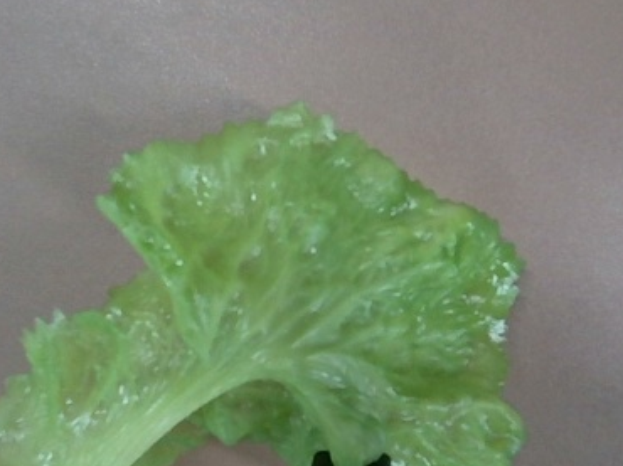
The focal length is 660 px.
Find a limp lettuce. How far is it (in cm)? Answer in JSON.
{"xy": [266, 362], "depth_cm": 14.2}
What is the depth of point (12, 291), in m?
0.198
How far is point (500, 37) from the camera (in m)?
0.197
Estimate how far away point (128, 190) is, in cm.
14.8
